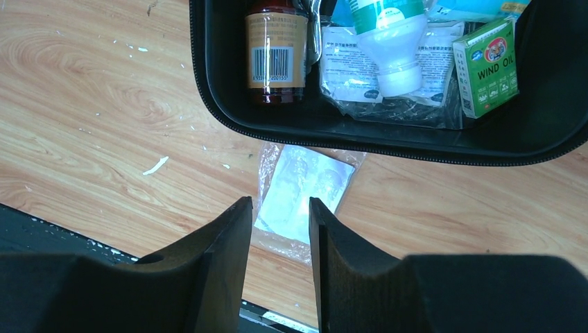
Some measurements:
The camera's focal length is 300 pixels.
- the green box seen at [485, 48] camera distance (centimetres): 18.9
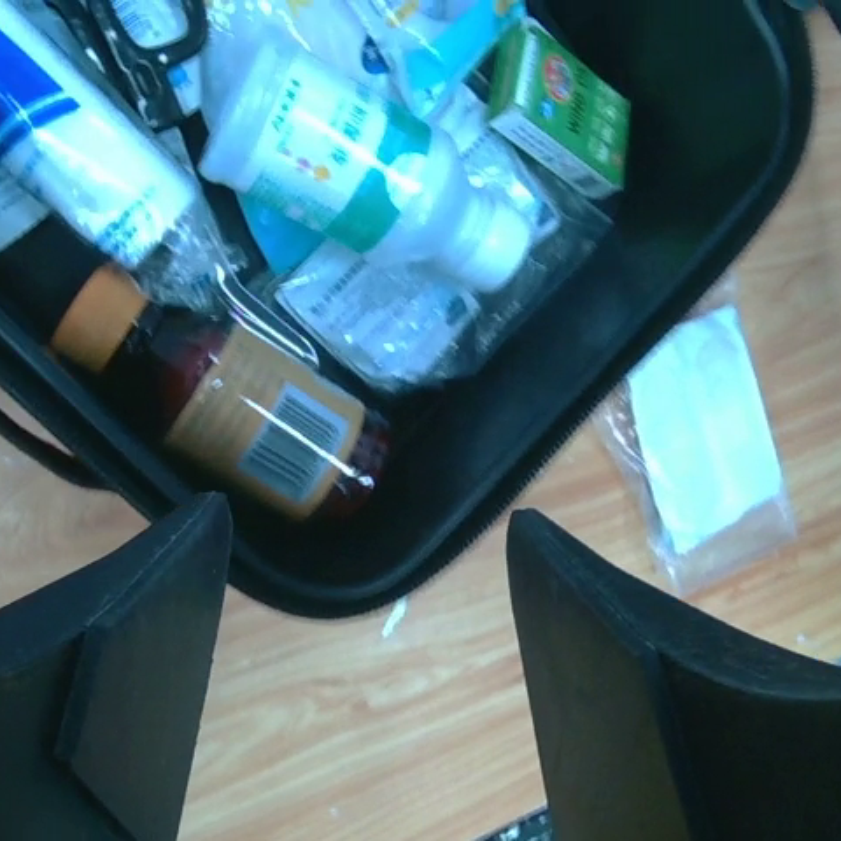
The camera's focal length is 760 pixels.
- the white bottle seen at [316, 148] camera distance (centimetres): 20.5
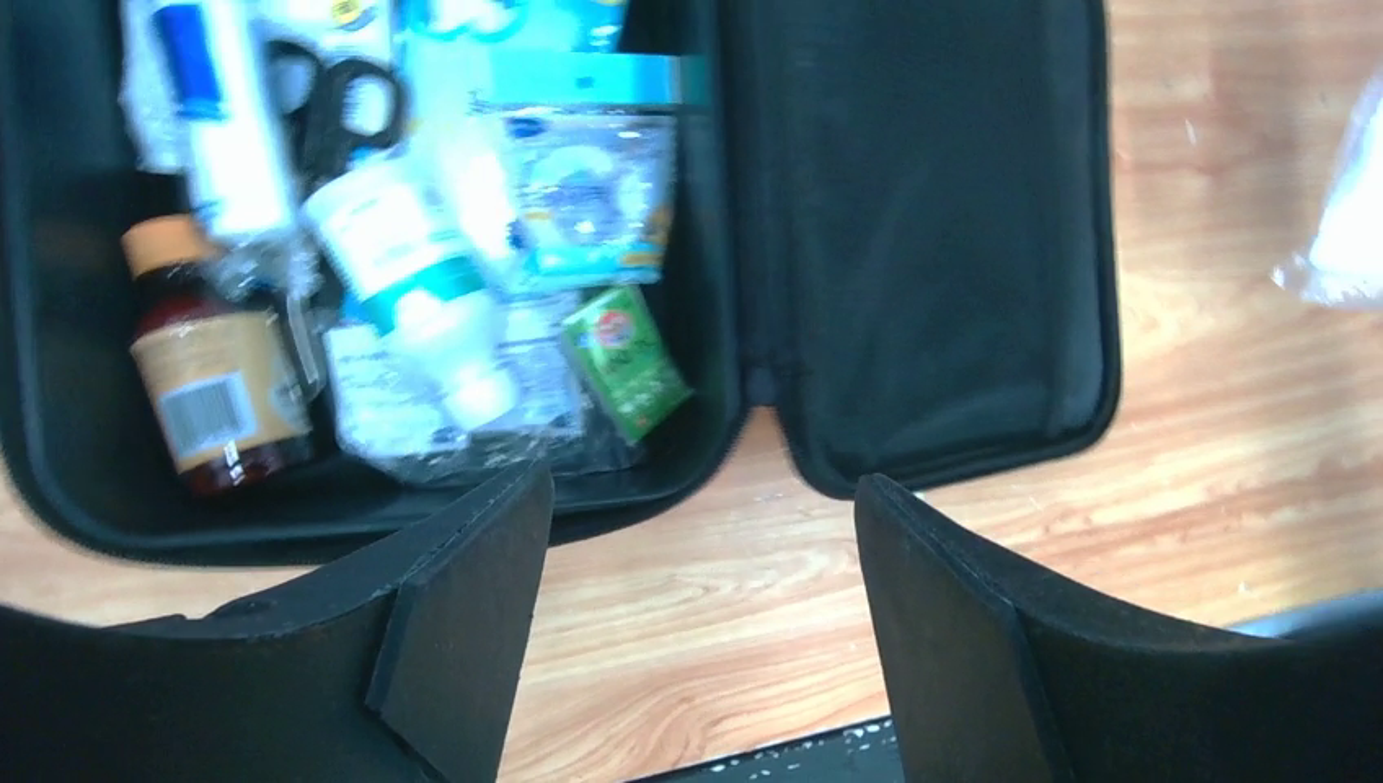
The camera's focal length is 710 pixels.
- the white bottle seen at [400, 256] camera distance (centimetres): 24.9
